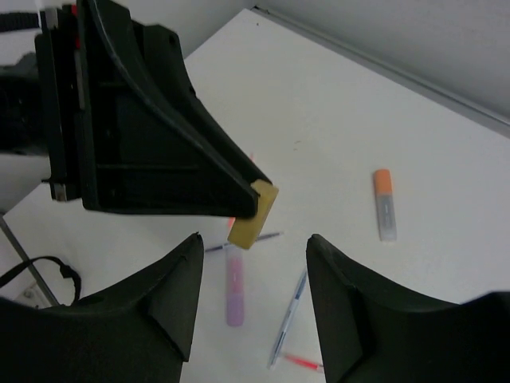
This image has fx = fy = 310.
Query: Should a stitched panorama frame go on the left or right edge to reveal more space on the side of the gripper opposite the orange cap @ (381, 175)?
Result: left
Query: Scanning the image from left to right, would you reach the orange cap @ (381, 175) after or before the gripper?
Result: after
